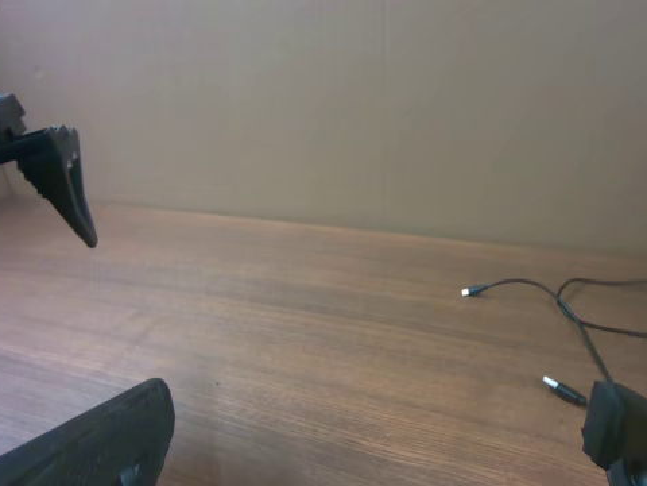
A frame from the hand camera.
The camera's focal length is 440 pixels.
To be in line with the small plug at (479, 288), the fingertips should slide 10.4 cm right.
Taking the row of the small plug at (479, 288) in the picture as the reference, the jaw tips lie below it.
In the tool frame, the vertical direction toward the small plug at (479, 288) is down.
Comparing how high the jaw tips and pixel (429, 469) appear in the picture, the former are higher.
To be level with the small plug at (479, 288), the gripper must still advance 36.7 cm.
